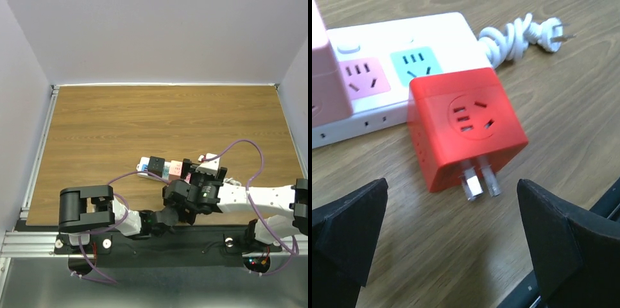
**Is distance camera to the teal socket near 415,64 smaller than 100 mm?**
nope

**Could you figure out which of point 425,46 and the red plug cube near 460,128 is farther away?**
point 425,46

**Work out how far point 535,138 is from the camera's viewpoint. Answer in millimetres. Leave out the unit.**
227

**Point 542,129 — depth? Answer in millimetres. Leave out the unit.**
233

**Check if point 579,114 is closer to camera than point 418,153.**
nope

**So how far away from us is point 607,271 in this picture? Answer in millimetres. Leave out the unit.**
62

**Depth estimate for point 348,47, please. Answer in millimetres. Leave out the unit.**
181

